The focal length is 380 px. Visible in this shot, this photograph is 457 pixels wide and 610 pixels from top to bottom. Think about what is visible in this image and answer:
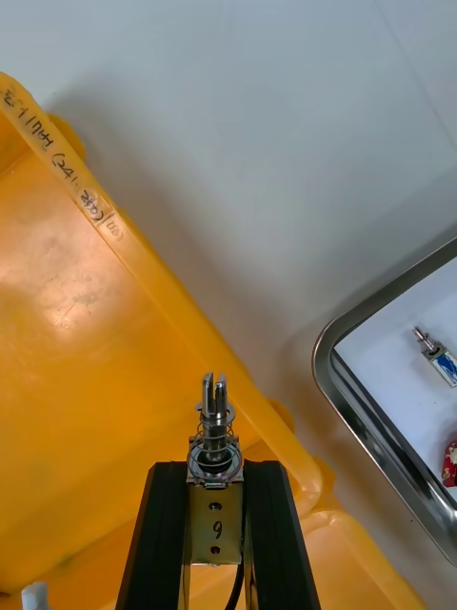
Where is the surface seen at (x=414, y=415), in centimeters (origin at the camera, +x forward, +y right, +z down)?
(28.9, 15.2, 9.3)

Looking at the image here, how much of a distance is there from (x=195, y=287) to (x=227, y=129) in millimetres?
109

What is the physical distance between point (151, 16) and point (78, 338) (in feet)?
0.722

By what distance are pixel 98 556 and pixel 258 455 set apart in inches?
6.41

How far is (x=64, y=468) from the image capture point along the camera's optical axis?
11.98 inches

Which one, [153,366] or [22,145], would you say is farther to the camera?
[153,366]

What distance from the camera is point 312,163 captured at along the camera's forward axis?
0.818 feet

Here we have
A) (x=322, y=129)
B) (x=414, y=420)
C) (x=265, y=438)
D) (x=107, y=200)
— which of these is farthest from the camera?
(x=414, y=420)

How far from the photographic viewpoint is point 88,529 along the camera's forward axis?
319 millimetres

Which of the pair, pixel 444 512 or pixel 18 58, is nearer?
pixel 18 58

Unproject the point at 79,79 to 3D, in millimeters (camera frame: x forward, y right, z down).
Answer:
(239, -90, -139)

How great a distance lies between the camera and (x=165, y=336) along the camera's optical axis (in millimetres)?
277

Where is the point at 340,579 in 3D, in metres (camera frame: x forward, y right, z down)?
(0.329, 0.108, 0.252)

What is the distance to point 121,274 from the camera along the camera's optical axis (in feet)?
0.872

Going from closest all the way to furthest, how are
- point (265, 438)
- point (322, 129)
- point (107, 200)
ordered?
point (107, 200) < point (265, 438) < point (322, 129)

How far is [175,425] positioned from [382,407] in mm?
161

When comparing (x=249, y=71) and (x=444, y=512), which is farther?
(x=444, y=512)

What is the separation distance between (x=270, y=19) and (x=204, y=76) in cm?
5.3

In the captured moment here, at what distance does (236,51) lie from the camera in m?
0.234

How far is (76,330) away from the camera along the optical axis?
275 millimetres

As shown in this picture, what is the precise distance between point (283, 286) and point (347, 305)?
4.9 cm

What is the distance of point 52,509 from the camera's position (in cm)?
31.4

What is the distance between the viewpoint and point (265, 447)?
29.1cm
